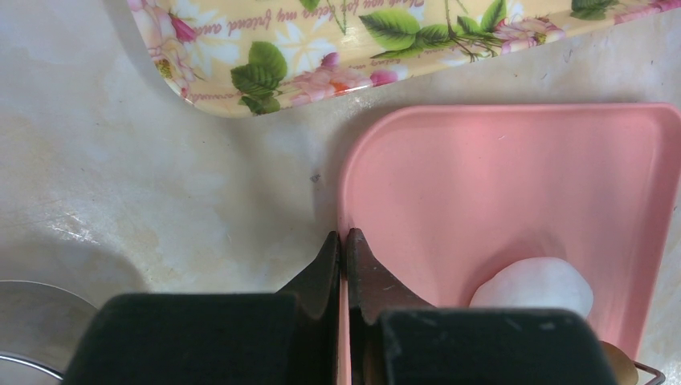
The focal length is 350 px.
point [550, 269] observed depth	17.6 cm
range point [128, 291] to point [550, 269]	19.2 cm
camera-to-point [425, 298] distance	17.7 cm
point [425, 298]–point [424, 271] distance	1.6 cm
